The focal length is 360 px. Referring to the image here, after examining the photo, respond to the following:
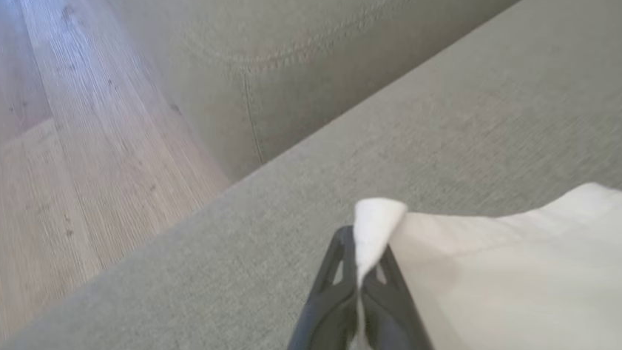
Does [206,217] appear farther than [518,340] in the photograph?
Yes

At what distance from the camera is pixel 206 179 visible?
0.681 metres

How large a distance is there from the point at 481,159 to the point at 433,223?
4.5 cm

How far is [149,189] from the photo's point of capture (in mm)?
695

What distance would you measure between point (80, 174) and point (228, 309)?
28.38 inches

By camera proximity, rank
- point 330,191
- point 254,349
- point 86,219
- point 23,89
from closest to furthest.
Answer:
1. point 254,349
2. point 330,191
3. point 86,219
4. point 23,89

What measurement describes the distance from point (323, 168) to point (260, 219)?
0.137ft

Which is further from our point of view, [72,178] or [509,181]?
[72,178]

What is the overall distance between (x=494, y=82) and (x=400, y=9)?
156 millimetres

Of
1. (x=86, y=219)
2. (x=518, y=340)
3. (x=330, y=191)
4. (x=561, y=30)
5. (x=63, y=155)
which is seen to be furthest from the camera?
(x=63, y=155)

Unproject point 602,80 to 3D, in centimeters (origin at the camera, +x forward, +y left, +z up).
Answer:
(17.5, -15.4, 5.1)

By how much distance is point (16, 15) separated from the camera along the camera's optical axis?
1153 millimetres

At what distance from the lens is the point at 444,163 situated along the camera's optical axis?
0.559ft

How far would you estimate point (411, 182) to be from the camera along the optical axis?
16.9 centimetres

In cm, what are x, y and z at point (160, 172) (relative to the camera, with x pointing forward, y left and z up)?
(71.3, 27.6, 0.4)

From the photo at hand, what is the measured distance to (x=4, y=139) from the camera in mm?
852

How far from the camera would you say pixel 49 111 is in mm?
876

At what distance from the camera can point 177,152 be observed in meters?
0.730

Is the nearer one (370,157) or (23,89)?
(370,157)

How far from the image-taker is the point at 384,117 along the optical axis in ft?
0.679

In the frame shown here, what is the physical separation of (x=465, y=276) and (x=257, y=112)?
0.240 metres

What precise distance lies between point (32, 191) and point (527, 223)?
87.4cm

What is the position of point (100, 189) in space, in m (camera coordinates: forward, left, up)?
(0.718, 0.387, -0.028)
